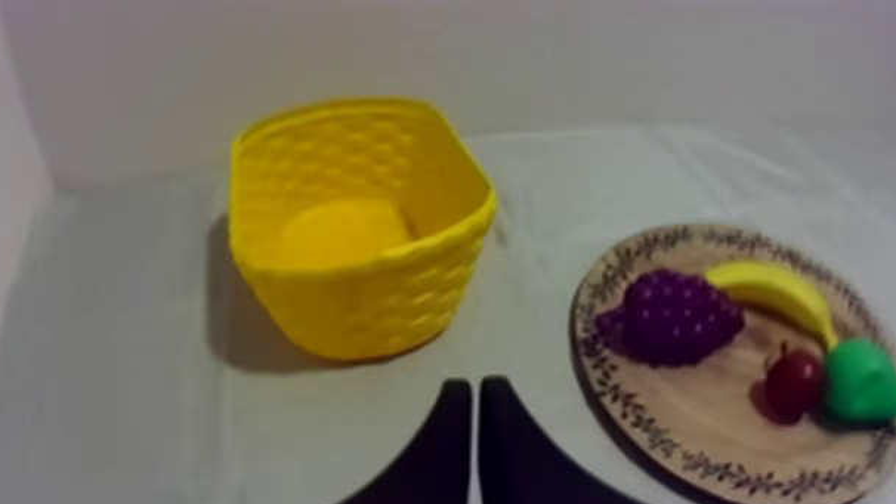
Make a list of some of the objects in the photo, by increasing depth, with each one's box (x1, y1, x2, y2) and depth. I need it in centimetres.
- red toy cherry: [764, 350, 825, 423]; 37.4 cm
- purple toy grapes: [597, 269, 744, 367]; 41.0 cm
- yellow toy banana: [704, 260, 840, 350]; 46.0 cm
- yellow basket: [229, 99, 497, 359]; 54.9 cm

